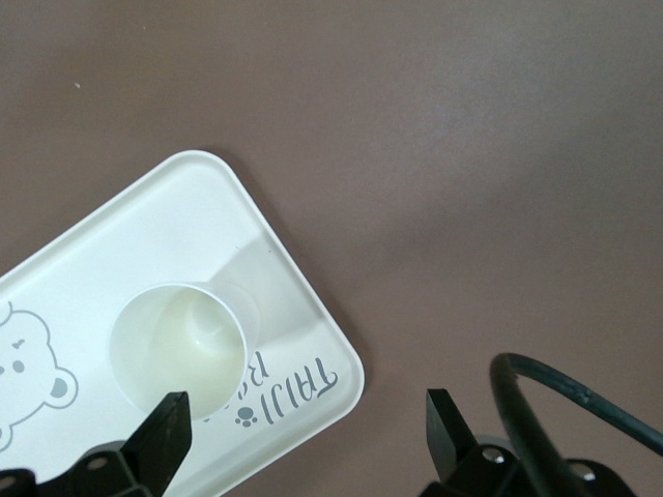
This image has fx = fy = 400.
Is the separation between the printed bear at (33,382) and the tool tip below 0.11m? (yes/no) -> No.
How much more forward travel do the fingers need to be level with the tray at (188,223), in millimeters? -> Close to 139mm.
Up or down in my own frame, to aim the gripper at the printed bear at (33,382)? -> Go down.
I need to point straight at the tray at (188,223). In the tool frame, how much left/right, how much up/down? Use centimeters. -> It's 9.5cm left and 6.4cm up in the gripper's frame.
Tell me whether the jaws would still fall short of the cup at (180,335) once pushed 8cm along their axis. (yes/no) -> Yes.
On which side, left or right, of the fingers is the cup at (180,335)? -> Should be left.
